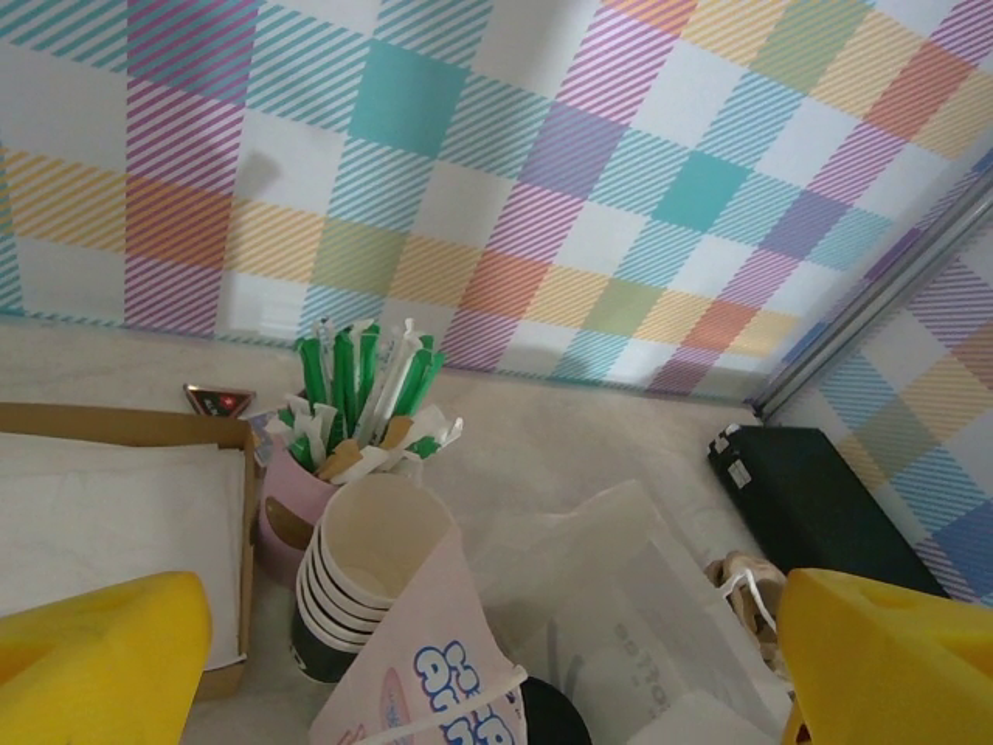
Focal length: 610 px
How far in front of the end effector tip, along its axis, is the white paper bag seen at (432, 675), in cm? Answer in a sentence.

Along the gripper's pointing direction, the white paper bag seen at (432, 675) lies ahead of the fingertips by 11.2cm.

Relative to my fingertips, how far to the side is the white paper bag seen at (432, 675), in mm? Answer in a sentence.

Centering the tool tip on the white paper bag seen at (432, 675) calls for a sideways translation of 25mm left.

